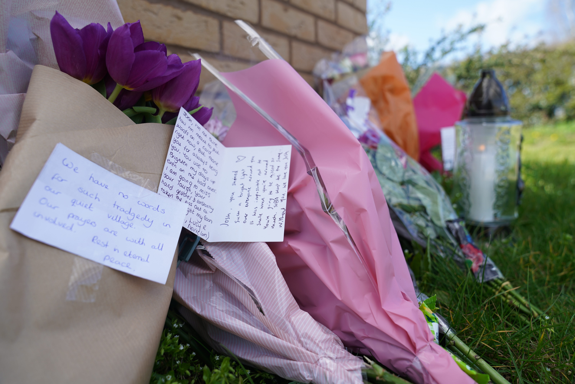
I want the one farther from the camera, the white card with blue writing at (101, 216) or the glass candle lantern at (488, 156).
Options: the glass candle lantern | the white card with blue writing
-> the glass candle lantern
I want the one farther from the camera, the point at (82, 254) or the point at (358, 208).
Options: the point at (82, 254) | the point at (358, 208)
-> the point at (358, 208)
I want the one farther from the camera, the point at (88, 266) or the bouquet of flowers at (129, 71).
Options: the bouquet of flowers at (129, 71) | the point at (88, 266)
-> the bouquet of flowers at (129, 71)
